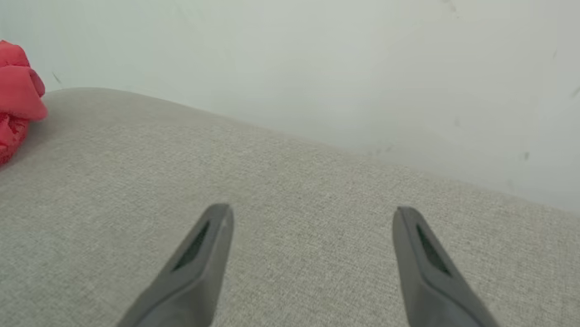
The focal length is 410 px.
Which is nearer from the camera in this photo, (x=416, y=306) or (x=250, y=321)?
(x=416, y=306)

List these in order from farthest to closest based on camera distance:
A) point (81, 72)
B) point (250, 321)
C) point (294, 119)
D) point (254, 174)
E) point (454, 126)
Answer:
point (81, 72)
point (294, 119)
point (454, 126)
point (254, 174)
point (250, 321)

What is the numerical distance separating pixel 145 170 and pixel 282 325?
165 millimetres

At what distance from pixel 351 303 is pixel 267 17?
0.485 metres

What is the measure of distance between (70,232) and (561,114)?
0.481m

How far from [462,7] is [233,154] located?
1.004ft

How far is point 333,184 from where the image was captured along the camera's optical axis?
284mm

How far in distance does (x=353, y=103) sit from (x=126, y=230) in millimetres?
410

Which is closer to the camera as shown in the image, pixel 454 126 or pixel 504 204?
pixel 504 204

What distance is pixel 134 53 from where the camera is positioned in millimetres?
817

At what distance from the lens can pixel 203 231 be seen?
98 millimetres

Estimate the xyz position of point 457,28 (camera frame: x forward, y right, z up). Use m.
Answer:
(0.449, 0.188, 0.152)

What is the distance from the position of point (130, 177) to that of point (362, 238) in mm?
167

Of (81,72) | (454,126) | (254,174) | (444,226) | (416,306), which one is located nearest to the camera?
(416,306)

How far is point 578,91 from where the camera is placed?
0.414 metres

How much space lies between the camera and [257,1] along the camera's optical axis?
0.583 meters

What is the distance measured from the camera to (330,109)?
0.619 metres

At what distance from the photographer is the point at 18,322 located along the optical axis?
0.196 m

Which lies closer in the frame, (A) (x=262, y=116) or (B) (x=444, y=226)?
(B) (x=444, y=226)

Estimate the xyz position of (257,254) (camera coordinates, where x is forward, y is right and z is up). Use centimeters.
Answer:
(22.5, -1.8, -4.9)

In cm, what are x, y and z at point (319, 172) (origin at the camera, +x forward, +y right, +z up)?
(29.9, 2.1, -0.7)

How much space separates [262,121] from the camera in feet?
2.339

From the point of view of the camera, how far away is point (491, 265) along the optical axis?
0.216 meters
